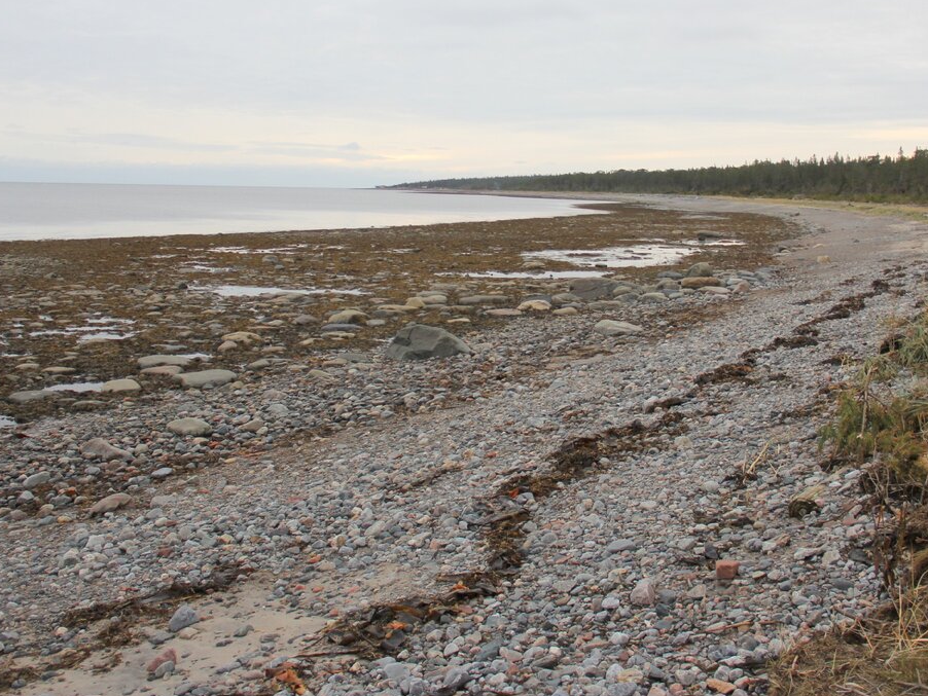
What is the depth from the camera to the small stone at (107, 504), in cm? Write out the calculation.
Edge pixels: (89, 510), (130, 496)
True size parallel to the image plane ≈ 38.1 cm
Size in the image = √((130 - 89)² + (510 - 496)²) = 43 px
Focal length ≈ 740 px
Distance = focal length · true size / size in the image = 740 · 38.1 / 43 = 655.7 cm
